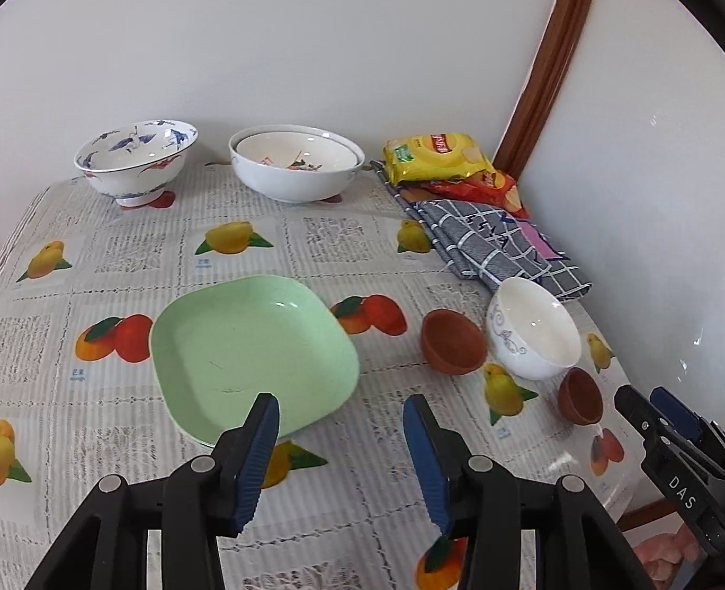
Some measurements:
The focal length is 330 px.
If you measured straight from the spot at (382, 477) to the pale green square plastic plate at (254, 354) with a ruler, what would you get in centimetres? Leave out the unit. 14.0
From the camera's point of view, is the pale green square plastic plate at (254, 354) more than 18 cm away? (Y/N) Y
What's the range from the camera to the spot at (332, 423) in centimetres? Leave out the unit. 24.0
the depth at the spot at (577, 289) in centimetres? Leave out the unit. 43.6
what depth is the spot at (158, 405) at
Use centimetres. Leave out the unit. 20.4
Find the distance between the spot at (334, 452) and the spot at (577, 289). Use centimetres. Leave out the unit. 44.0
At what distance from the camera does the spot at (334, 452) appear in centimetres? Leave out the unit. 22.3
